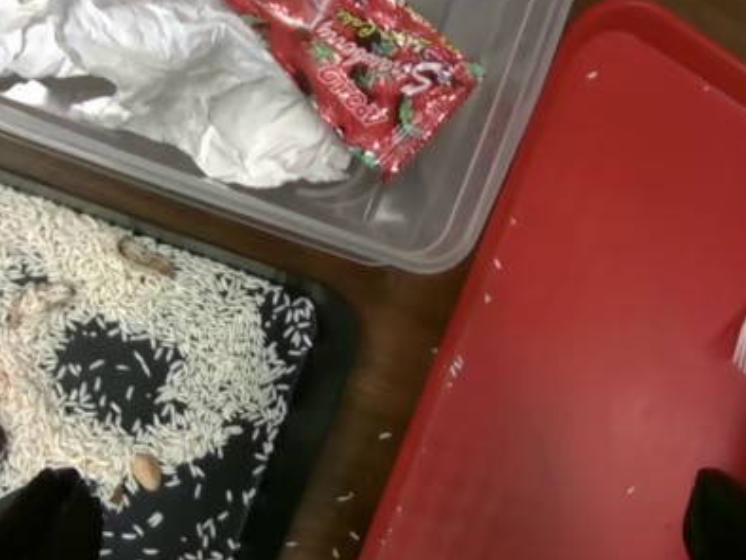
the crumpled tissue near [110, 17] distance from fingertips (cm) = 19.8
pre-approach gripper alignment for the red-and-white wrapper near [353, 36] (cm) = left 1.5 and up 5.4
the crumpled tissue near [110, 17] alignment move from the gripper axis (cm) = left 9.8 and up 6.2
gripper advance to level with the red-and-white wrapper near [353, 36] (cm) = 18.1
